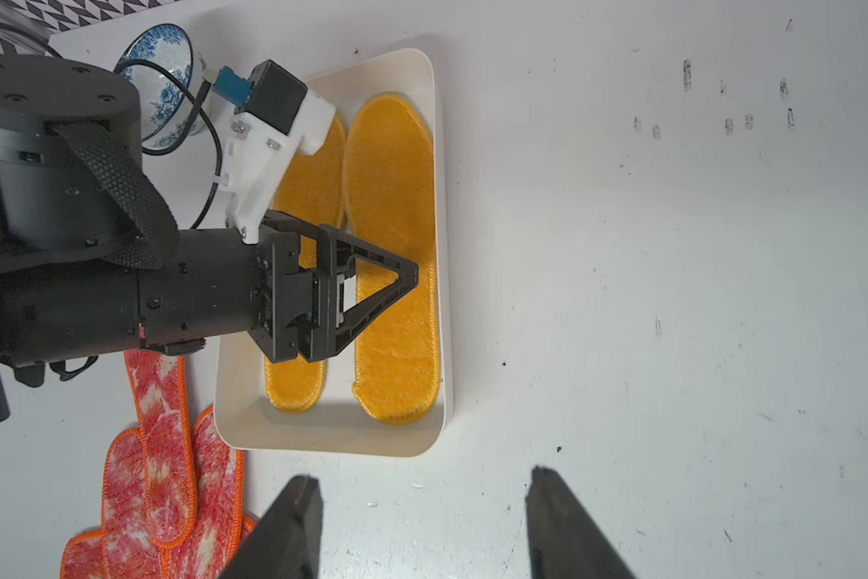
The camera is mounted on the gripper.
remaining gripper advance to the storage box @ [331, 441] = 14 cm
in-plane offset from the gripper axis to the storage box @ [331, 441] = left 4 cm, down 16 cm
